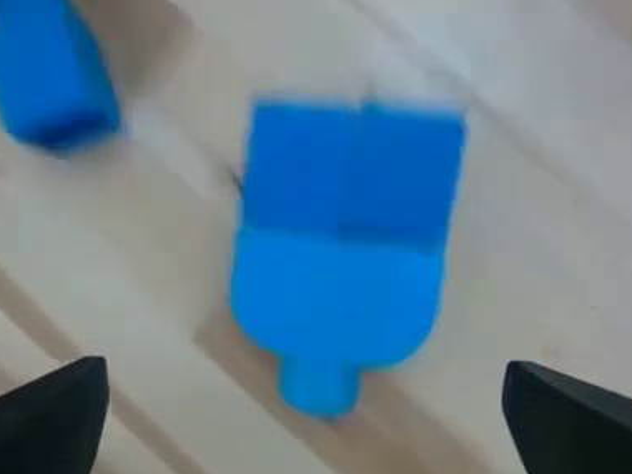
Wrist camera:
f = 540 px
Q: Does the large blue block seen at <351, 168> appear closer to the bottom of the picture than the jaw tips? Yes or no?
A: No
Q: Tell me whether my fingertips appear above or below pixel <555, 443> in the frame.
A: Above
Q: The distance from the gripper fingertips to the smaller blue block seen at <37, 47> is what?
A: 142 mm
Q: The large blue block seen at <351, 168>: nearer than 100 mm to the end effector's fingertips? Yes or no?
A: Yes
